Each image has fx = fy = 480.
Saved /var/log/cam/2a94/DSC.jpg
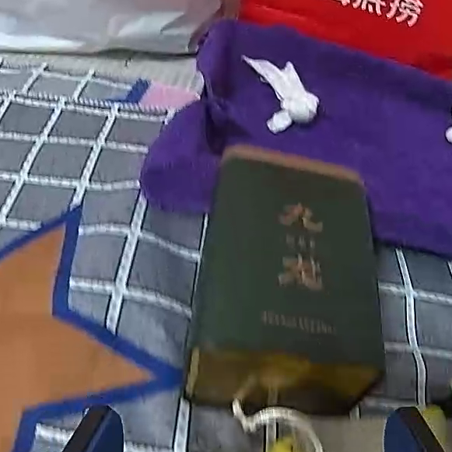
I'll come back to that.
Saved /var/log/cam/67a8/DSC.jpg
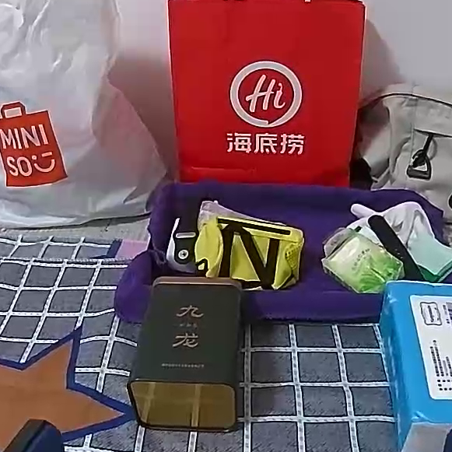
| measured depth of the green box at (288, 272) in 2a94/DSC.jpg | 7.8 inches. |
